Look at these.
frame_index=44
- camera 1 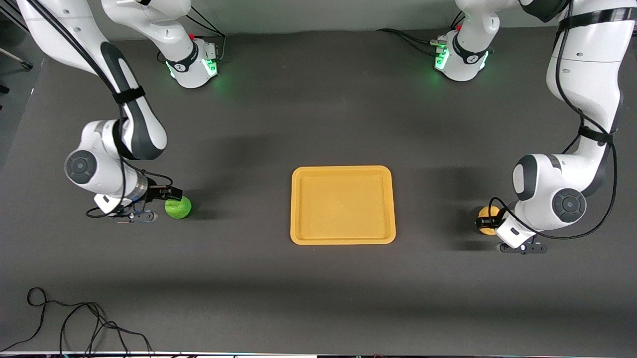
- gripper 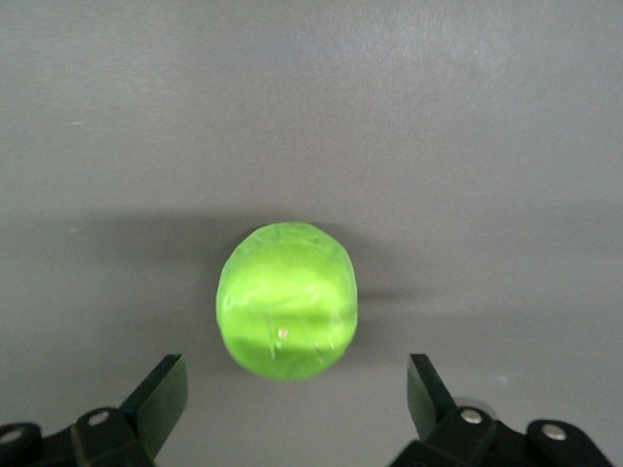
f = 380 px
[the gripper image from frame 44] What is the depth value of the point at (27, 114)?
20.9 cm
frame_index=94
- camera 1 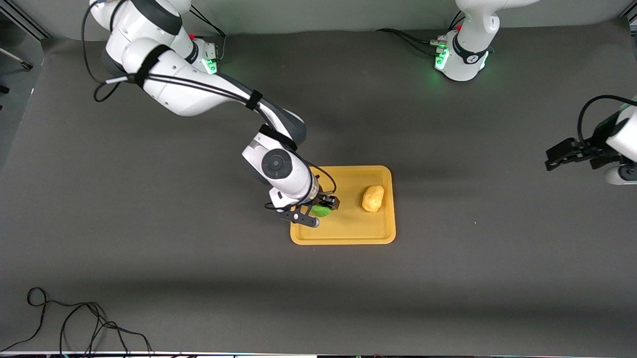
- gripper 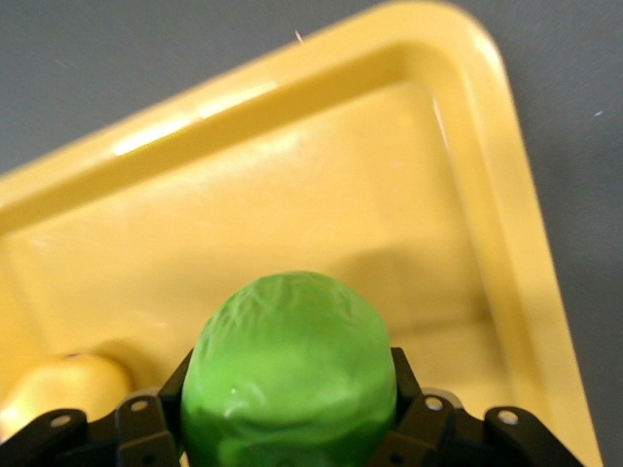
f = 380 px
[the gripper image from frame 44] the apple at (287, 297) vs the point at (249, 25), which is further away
the point at (249, 25)
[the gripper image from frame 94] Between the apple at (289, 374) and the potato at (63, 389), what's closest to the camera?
the apple
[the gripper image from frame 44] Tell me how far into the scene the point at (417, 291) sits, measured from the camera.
23.6 cm
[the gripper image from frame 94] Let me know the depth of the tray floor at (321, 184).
18.3 cm
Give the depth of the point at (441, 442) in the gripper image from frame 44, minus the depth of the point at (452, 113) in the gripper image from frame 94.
-6.6 cm
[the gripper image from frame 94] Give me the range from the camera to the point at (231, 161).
19.0 cm
